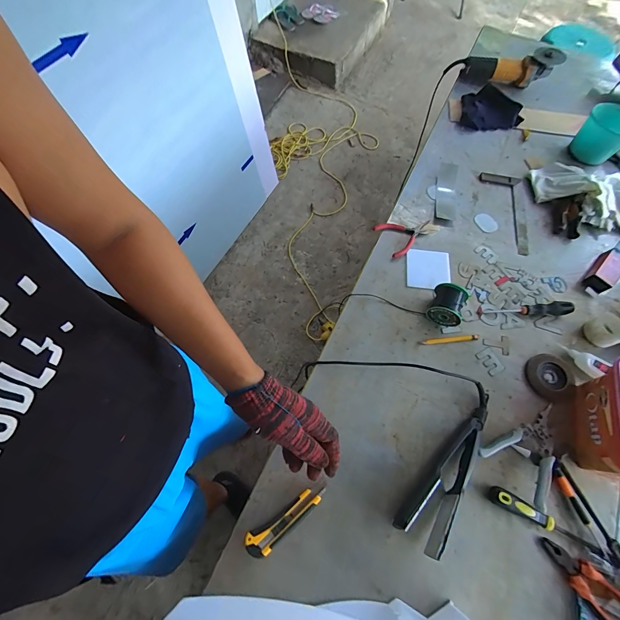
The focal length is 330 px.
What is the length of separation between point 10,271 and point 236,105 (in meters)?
1.469

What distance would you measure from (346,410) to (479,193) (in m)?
0.702

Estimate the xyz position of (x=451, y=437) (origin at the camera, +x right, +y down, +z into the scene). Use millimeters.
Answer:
(271, 244, 639)

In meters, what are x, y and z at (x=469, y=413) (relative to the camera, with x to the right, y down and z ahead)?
(0.314, 0.203, 0.655)

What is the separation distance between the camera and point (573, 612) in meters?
0.535

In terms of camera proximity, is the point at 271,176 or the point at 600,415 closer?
the point at 600,415

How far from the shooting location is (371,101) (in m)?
2.120

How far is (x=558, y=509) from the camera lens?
0.589 m

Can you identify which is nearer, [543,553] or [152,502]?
[152,502]

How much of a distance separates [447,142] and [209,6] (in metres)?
0.898

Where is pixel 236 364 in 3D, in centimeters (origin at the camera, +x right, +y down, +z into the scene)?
(-8.5, 6.3, 38.6)

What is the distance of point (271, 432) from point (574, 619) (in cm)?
60.5

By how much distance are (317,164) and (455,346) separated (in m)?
1.558

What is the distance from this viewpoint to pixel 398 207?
86.9 centimetres

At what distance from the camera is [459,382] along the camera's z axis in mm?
681

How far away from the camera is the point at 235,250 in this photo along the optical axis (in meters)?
1.708

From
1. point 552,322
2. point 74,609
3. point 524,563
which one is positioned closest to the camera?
point 524,563

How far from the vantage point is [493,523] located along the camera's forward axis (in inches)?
22.92

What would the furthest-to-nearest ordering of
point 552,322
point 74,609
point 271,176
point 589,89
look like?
point 271,176, point 589,89, point 74,609, point 552,322

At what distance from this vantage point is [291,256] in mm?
1682

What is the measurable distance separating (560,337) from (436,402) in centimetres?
33.9

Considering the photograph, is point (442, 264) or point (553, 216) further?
point (553, 216)

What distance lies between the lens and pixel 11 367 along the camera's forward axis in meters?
0.227
